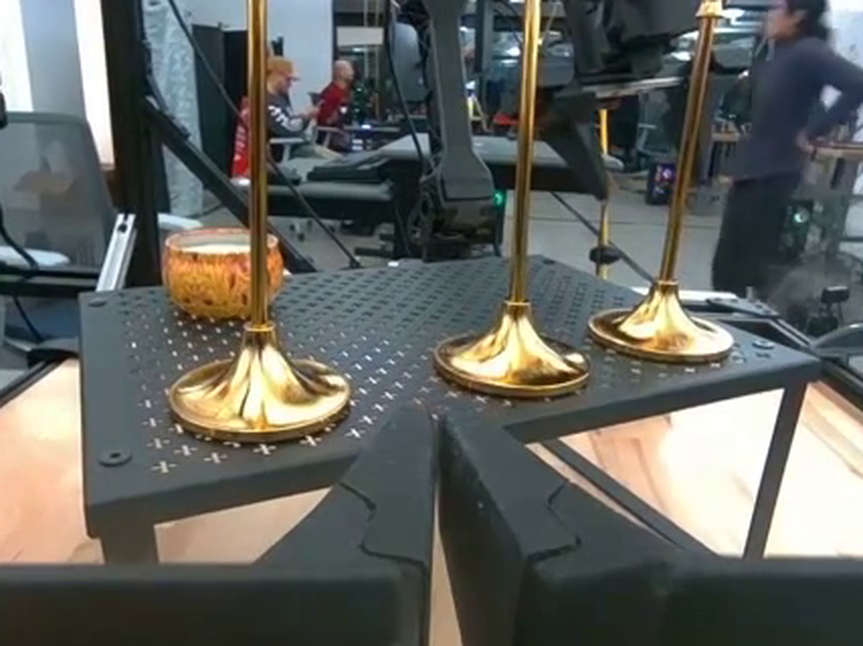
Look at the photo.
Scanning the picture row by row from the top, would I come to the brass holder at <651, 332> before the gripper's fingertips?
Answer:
yes
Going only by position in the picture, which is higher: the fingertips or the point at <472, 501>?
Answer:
the fingertips
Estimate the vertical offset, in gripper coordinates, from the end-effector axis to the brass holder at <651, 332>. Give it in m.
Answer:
0.060 down
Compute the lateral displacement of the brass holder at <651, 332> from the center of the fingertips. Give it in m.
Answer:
0.121 to the right
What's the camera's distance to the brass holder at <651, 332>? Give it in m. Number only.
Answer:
0.311
